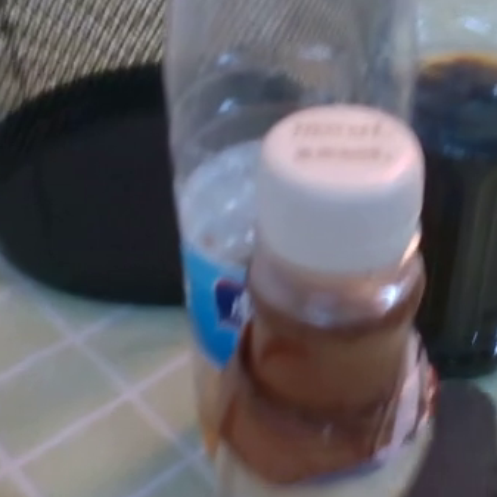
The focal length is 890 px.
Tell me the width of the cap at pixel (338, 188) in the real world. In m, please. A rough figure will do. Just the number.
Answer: 0.03
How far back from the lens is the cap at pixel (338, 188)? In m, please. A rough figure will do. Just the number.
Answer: 0.16
